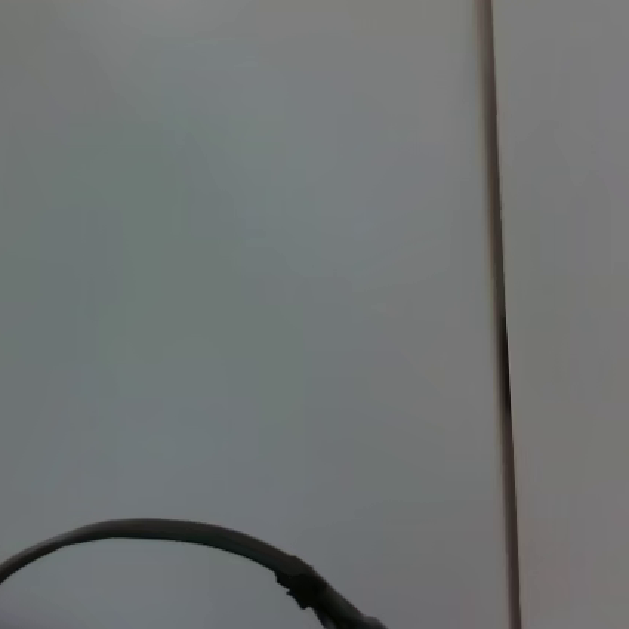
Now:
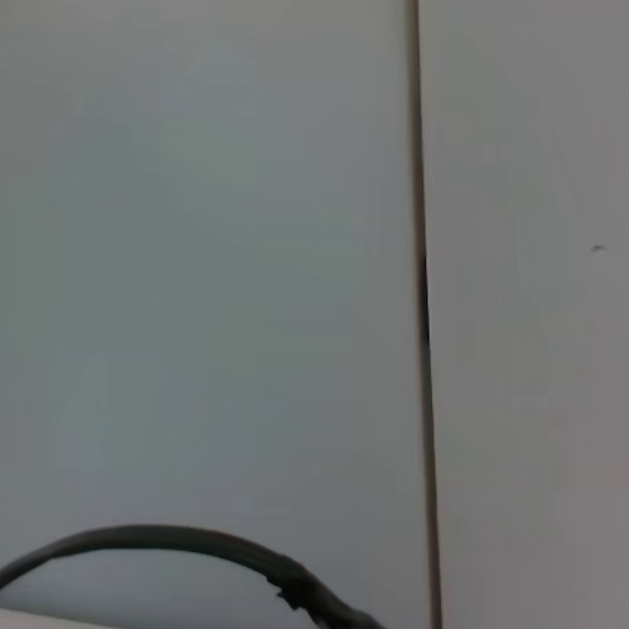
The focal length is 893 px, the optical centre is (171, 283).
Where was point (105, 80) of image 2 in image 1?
[167, 132]
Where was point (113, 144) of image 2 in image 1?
[175, 196]
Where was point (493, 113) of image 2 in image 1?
[579, 169]
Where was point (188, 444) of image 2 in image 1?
[255, 508]
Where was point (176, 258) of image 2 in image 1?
[241, 314]
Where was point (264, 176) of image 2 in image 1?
[331, 232]
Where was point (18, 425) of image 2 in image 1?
[83, 478]
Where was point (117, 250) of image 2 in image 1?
[181, 305]
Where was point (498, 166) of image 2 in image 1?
[584, 227]
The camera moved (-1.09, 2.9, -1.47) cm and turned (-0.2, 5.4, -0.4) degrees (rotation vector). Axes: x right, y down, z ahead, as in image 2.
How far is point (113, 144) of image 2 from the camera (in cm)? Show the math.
Same point in image 1: (175, 196)
Lens distortion: small
With the camera's turn undone = (175, 196) rotated by (0.2, -5.4, 0.4) degrees = (91, 192)
Parallax in y = 192 − 144 = 48 px
Pixels from centre = 192 − 283 = -91 px
Depth = (focal length × move down − pixels from centre × move ahead) ÷ parallax = (893 × 2.9 − (-91) × (-1.47)) ÷ 48 = (2589.7 − 133.77) ÷ 48 = 2455.93 ÷ 48 = 51.2 cm
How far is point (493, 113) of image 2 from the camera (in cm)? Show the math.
Same point in image 1: (579, 169)
Lens distortion: small
With the camera's turn undone = (579, 169) rotated by (0.2, -5.4, 0.4) degrees = (482, 173)
Parallax in y = 173 − 113 = 60 px
Pixels from centre = 173 − 283 = -110 px
Depth = (focal length × move down − pixels from centre × move ahead) ÷ parallax = (893 × 2.9 − (-110) × (-1.47)) ÷ 60 = (2589.7 − 161.7) ÷ 60 = 2428 ÷ 60 = 40.5 cm
